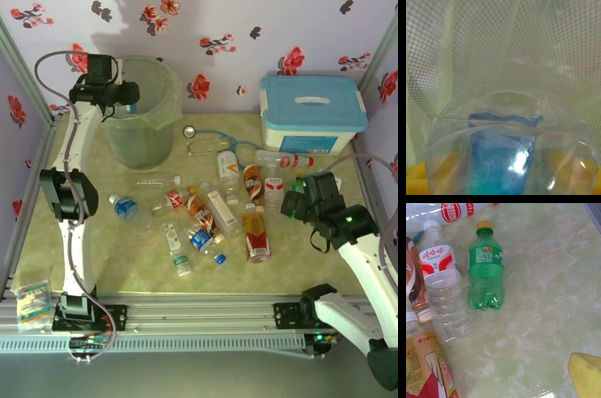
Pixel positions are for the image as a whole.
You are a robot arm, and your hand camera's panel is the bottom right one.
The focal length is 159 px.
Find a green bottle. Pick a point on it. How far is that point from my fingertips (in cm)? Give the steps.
Where the fingertips would meet: at (489, 362), depth: about 9.3 cm
Green bottle: at (485, 272), depth: about 24.9 cm
Ahead = object depth - fingertip depth = 24.9 - 9.3 = 15.6 cm
Right of the fingertips: about -0.3 cm
Down from the fingertips: about -8.1 cm
Straight-line distance = sqrt(ahead^2 + right^2 + down^2) = sqrt(15.6^2 + (-0.3)^2 + (-8.1)^2) = 17.6 cm
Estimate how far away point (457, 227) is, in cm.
33.7
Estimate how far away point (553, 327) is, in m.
0.278
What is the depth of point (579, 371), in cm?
8.2
